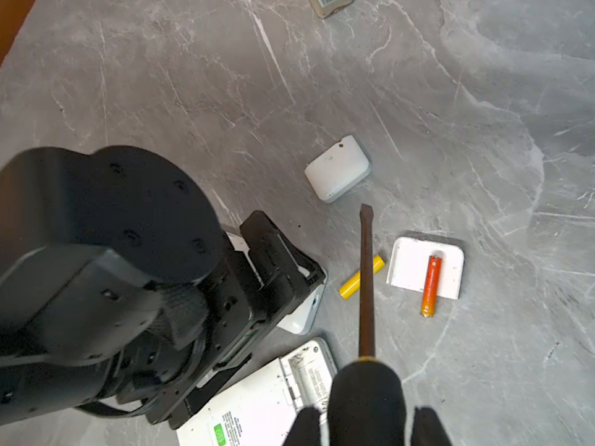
how far away is the surface at (449, 215) from the surface at (96, 55)
(in cm) Answer in JSON.
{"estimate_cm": 49.5}
Is the surface at (410, 197) less than 20 centimeters from the camera? Answer in JSON.
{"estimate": false}
Give me the depth of the surface at (96, 55). (in cm) Answer in JSON.
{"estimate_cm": 57.4}
Estimate how far the surface at (555, 421) lies from the surface at (219, 310) in the physical scene. (in cm) Answer in JSON.
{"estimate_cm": 22.6}
